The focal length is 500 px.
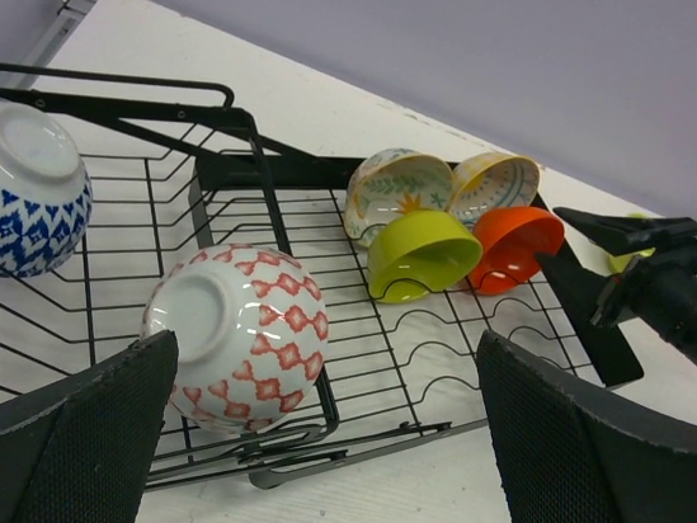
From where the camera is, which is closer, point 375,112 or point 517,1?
point 517,1

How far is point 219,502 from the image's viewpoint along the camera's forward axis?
1.159 ft

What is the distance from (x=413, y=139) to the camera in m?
0.684

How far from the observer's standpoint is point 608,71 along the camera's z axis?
0.662 metres

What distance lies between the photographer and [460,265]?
1.614 ft

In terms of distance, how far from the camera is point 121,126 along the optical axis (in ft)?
1.251

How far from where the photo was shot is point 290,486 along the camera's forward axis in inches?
14.85

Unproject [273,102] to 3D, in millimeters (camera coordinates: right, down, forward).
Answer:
(-92, -196, 617)

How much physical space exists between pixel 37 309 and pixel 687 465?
16.59 inches

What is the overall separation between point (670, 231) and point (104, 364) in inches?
17.61

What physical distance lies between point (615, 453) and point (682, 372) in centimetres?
69.7

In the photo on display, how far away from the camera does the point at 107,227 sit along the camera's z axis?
432 mm

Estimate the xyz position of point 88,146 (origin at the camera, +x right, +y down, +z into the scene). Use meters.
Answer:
(-0.248, -0.109, 0.472)

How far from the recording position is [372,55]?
0.672m

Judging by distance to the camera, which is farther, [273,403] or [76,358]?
[76,358]

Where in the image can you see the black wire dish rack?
[278, 169]

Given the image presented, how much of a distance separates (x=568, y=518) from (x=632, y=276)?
1.274 feet

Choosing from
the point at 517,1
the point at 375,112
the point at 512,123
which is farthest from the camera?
the point at 512,123
